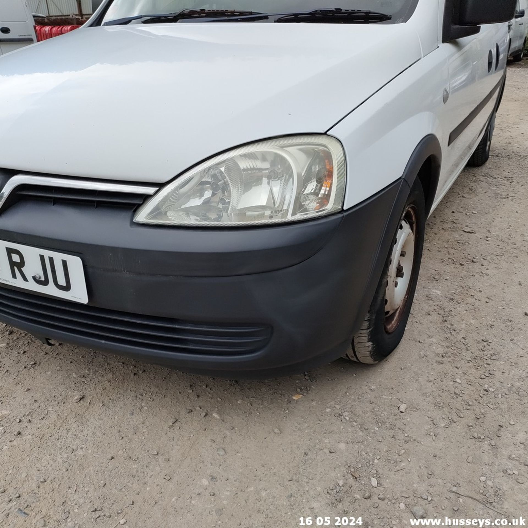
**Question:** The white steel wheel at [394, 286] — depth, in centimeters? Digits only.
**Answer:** 253.4

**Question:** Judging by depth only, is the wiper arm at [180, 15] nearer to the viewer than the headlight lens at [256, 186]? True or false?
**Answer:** false

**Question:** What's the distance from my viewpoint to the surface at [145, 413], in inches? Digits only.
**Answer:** 95.7

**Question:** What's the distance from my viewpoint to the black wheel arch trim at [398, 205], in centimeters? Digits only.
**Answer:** 225.5

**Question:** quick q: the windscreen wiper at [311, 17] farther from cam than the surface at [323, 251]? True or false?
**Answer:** true

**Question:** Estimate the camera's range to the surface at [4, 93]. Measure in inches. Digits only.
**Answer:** 91.1

